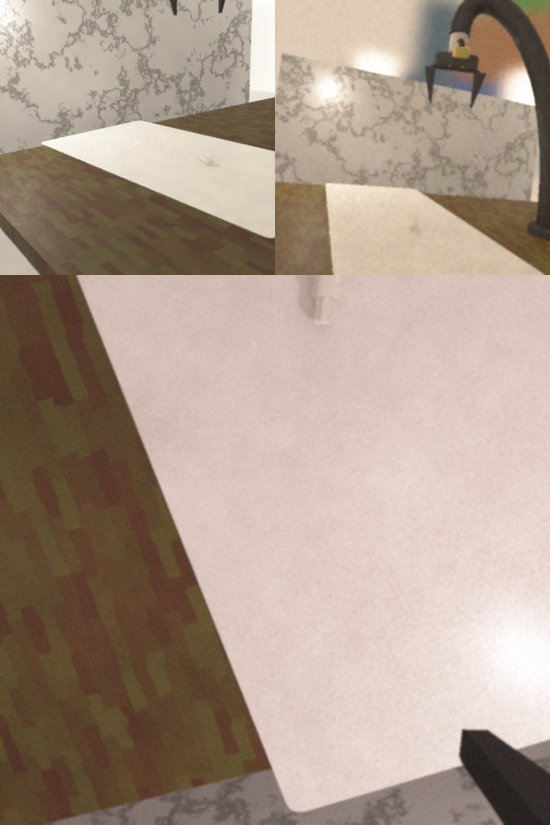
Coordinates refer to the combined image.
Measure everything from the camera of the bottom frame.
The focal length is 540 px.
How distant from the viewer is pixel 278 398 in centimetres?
37.9

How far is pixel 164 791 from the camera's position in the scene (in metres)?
0.454

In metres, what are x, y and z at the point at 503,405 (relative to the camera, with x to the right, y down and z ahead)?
(0.157, -0.101, 0.393)

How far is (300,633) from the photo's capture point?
1.394 feet

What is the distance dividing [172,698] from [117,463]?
0.632 ft

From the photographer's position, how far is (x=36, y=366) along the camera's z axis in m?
0.361

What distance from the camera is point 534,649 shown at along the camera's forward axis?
44.4 centimetres

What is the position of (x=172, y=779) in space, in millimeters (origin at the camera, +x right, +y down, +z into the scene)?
(-88, 195, 452)

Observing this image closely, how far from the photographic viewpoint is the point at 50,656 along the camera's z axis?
0.416 metres

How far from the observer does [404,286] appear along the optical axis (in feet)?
1.208

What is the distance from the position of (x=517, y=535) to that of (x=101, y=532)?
309 millimetres

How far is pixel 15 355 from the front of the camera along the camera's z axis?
358 millimetres

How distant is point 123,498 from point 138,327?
0.388 ft

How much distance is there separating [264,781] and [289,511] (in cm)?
43.4

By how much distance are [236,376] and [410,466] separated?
140mm

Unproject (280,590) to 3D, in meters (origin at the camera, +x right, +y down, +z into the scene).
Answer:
(0.003, 0.031, 0.415)

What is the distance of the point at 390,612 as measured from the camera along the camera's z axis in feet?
1.399
